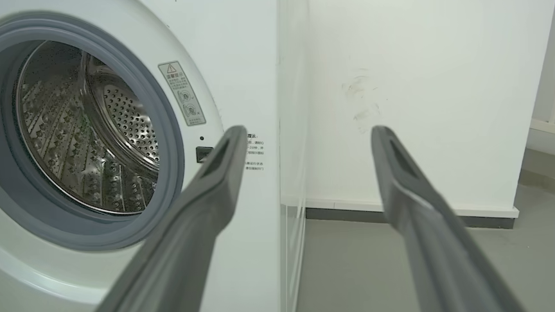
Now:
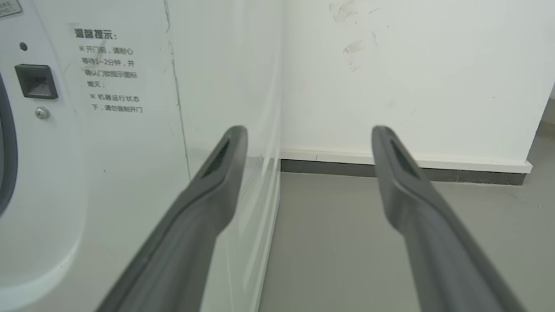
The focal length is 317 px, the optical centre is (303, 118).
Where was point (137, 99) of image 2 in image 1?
[261, 163]
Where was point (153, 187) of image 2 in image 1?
[260, 208]
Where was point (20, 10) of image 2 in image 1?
[204, 121]
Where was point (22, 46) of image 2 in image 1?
[201, 138]
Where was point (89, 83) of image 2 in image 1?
hidden
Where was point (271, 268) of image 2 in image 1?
[301, 296]
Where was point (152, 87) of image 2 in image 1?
[269, 158]
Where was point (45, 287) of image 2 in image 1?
hidden
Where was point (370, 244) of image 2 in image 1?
[382, 277]
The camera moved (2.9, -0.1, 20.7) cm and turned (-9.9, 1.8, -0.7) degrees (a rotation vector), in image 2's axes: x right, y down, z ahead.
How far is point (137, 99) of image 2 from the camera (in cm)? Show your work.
Match in image 1: (261, 163)
Lens distortion: small
Without the rotation = (261, 163) rotated by (9.9, -1.8, 0.7) degrees = (251, 107)
Disparity in x = 251 - 137 = 114 px
Pixels from centre = 251 - 303 = -52 px
Depth = (focal length × move right - pixels from centre × move ahead) / disparity = (317 × 2.9 - (-52) × 20.7) / 114 = (919.3 - (-1076.4)) / 114 = 1995.7 / 114 = 17.5 cm
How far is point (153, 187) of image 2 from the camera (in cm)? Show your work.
Match in image 1: (260, 208)
Lens distortion: small
Without the rotation = (260, 208) rotated by (9.9, -1.8, 0.7) degrees = (251, 151)
Disparity in x = 251 - 153 = 98 px
Pixels from centre = 251 - 303 = -52 px
Depth = (focal length × move right - pixels from centre × move ahead) / disparity = (317 × 2.9 - (-52) × 20.7) / 98 = (919.3 - (-1076.4)) / 98 = 1995.7 / 98 = 20.4 cm
